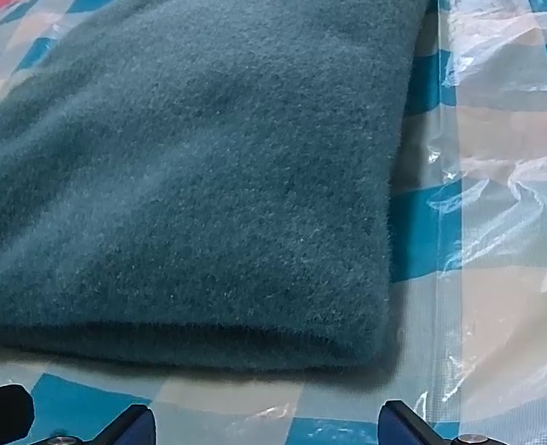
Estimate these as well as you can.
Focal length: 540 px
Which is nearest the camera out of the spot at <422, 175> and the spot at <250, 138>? The closer one is the spot at <250, 138>.
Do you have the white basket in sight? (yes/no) No
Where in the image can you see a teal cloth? <178, 163>
